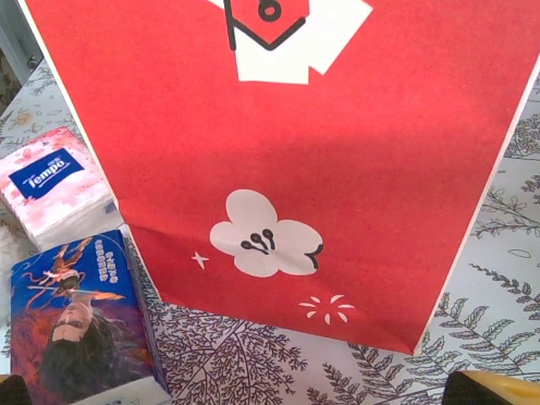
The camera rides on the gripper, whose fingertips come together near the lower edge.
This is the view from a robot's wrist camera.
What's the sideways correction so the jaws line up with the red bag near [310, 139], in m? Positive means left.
-0.018
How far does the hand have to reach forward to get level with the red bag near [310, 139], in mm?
33
